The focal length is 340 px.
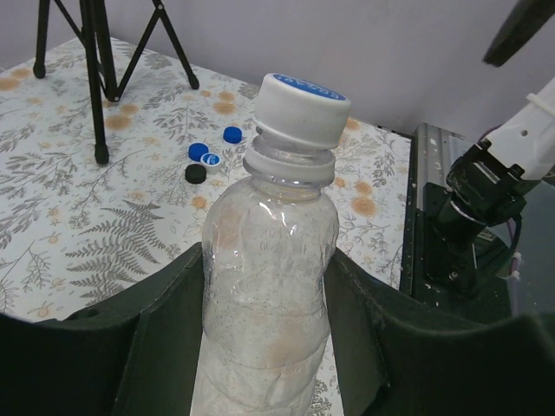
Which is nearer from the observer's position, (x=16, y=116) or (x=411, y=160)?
(x=16, y=116)

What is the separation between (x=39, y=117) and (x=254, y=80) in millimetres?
410

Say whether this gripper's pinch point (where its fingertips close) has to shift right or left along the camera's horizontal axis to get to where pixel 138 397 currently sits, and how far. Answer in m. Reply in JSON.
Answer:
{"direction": "left", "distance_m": 0.027}

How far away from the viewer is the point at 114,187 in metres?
0.447

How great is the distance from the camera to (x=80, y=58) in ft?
2.093

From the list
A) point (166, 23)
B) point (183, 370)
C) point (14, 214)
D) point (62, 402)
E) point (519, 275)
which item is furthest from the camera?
point (166, 23)

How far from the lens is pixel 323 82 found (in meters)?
0.693

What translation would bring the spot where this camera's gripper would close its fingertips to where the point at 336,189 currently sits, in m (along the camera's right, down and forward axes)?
(0.102, -0.052, 0.375)

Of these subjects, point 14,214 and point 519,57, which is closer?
point 14,214

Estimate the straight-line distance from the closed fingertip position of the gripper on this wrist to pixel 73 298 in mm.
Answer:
286

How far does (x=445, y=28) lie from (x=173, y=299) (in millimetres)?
664

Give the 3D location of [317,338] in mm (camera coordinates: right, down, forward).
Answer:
(18, 49, 131)

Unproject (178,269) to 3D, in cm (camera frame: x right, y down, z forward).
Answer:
(-3.0, 1.9, 11.1)

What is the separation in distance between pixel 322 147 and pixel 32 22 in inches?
29.12

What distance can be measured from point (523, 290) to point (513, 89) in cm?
37.4

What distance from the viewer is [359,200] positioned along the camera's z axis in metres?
0.517

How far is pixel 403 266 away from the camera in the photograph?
0.448 m

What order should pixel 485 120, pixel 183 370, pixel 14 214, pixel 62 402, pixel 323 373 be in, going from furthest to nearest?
pixel 485 120
pixel 14 214
pixel 323 373
pixel 183 370
pixel 62 402

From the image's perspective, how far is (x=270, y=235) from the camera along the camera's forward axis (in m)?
0.115

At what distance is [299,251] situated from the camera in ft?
0.383

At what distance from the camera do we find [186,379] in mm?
110

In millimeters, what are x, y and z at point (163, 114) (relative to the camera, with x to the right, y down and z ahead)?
(-180, -162, 569)

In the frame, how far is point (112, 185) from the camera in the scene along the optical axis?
448mm

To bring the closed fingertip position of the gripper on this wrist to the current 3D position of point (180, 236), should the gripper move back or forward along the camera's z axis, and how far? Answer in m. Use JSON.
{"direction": "forward", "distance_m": 0.266}

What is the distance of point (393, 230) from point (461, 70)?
353 millimetres

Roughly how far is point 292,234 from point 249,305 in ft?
0.099

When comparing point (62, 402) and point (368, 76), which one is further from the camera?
point (368, 76)
